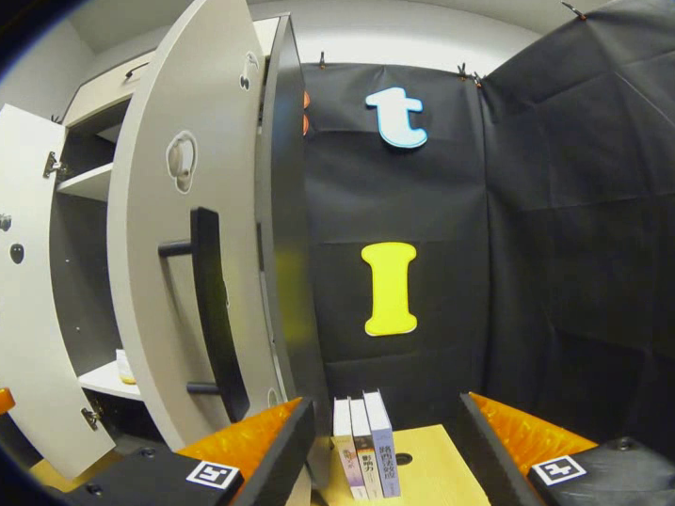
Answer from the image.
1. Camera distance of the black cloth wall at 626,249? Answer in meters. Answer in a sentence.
The estimated depth of the black cloth wall at 626,249 from the camera is 0.398 m.
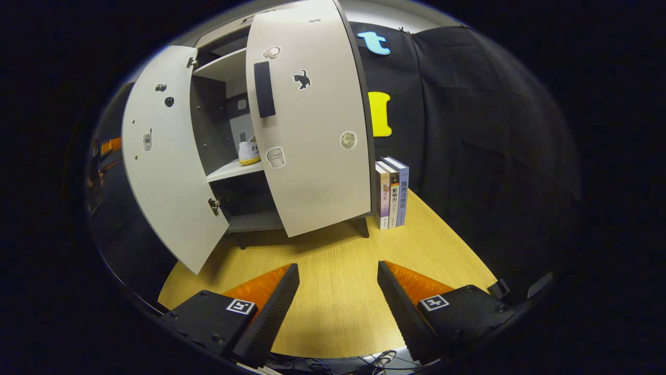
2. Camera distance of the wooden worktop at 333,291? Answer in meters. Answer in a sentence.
The estimated depth of the wooden worktop at 333,291 from the camera is 0.373 m.
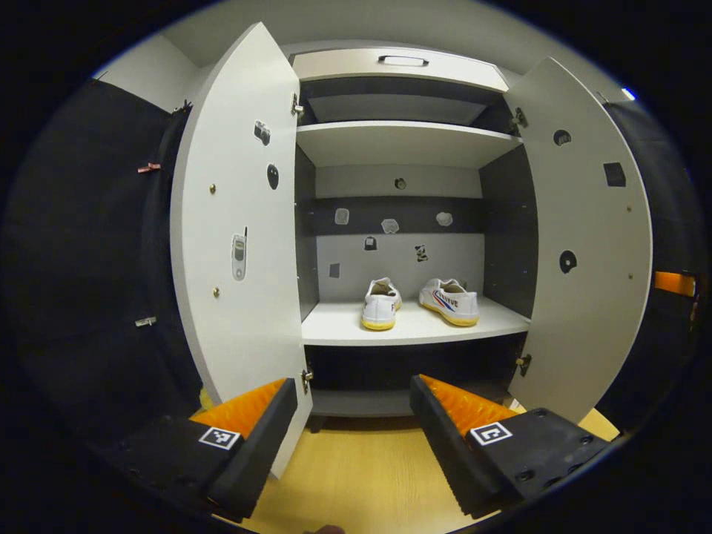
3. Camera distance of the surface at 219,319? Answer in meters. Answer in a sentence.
The estimated depth of the surface at 219,319 from the camera is 0.177 m.
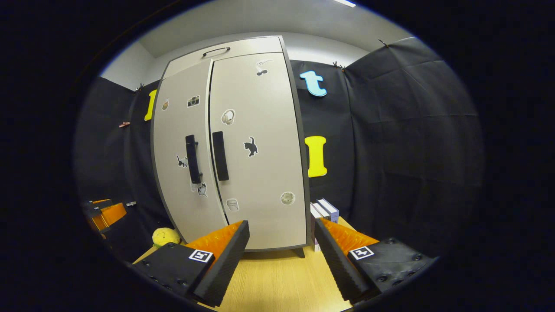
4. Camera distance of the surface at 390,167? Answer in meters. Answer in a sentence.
The estimated depth of the surface at 390,167 from the camera is 0.651 m.
